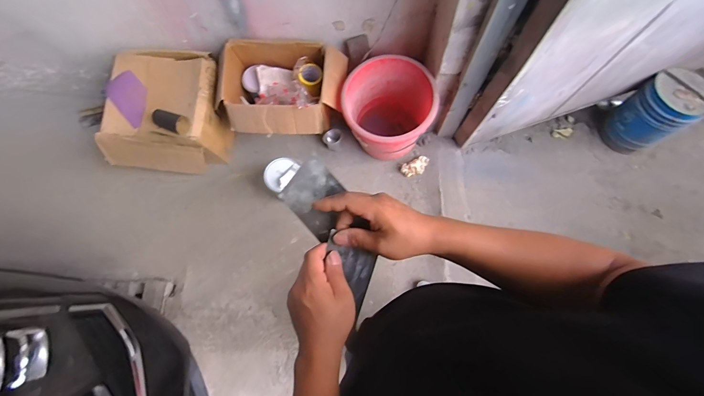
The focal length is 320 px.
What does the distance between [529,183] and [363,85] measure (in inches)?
41.40

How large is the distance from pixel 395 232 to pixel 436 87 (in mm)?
1010

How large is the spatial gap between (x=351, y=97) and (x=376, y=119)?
1.464 feet

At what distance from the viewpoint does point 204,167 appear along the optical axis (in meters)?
1.454

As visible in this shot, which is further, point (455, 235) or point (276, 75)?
point (276, 75)

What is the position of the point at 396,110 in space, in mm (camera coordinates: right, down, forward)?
(229, -449, 1614)

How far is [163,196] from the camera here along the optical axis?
1.485 metres

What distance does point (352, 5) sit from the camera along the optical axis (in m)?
1.191

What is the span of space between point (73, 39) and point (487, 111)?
174.3cm

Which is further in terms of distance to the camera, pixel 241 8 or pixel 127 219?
pixel 127 219

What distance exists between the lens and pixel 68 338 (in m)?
0.803

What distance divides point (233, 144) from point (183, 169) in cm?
25.0

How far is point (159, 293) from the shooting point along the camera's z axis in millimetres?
1369

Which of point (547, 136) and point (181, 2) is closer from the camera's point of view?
point (181, 2)

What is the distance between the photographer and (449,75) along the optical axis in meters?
1.171

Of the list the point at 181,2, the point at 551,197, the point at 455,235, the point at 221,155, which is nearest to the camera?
the point at 455,235

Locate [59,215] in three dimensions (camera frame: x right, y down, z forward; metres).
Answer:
(-1.400, 0.086, 1.508)

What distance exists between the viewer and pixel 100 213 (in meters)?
1.468

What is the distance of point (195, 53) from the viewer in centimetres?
135.5

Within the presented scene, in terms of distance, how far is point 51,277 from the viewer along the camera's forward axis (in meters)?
0.927

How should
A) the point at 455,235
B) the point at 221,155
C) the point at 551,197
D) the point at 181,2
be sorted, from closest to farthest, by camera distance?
the point at 455,235, the point at 181,2, the point at 221,155, the point at 551,197

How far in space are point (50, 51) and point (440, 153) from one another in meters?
1.885

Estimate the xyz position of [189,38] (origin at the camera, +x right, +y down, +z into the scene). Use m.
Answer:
(-0.694, -0.682, 1.346)
